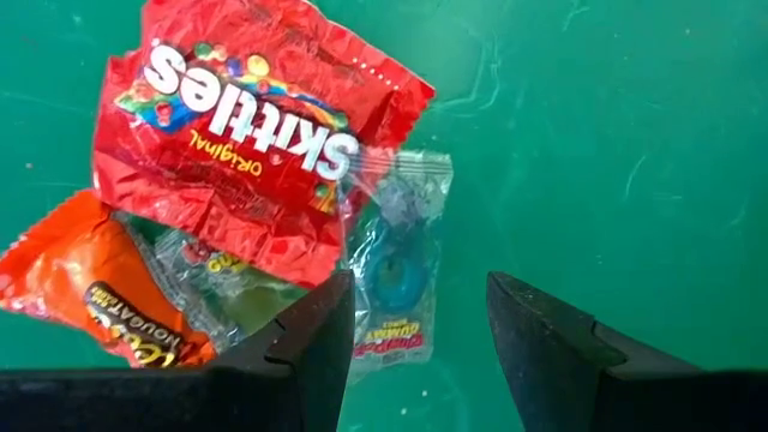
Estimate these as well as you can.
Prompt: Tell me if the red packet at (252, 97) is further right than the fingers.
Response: No

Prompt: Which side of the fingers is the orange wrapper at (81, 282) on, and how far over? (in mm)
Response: left: 89

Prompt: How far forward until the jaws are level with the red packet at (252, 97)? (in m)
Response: 0.012

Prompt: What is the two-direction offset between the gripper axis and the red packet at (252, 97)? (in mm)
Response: left: 46 / up: 51

